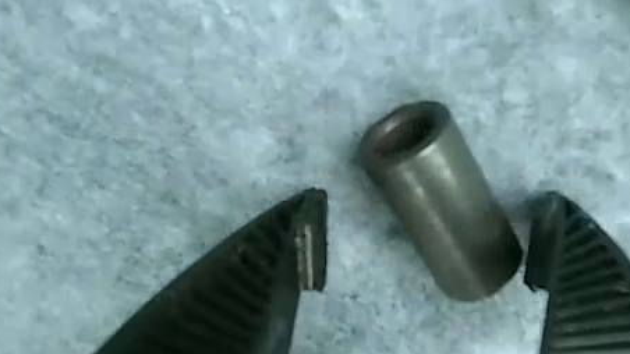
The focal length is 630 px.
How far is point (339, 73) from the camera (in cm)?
11.0
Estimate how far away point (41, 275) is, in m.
0.138
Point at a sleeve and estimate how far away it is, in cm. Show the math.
Pixel: (445, 199)
Opposite edges: (389, 113), (499, 289)
Apparent size = sqrt((499 - 389)^2 + (289 - 113)^2) = 208 px
Actual size ≈ 3.8 cm
Distance = focal length * actual size / apparent size = 630 * 3.8 / 208 = 11.5 cm
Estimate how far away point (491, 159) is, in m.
0.117
